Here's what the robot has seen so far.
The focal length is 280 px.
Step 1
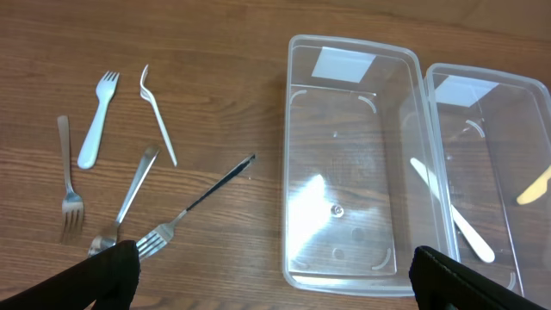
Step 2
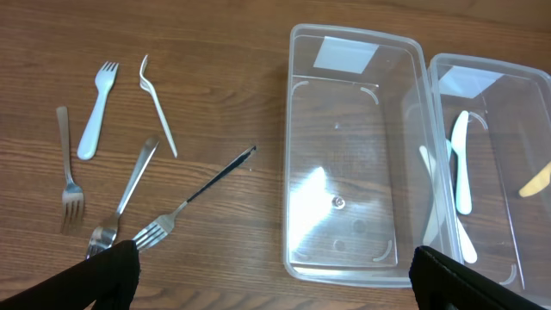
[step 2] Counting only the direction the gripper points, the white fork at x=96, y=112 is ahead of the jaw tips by 31 cm.
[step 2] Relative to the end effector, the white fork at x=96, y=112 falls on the left.
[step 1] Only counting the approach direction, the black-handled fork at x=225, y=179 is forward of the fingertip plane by 27 cm.
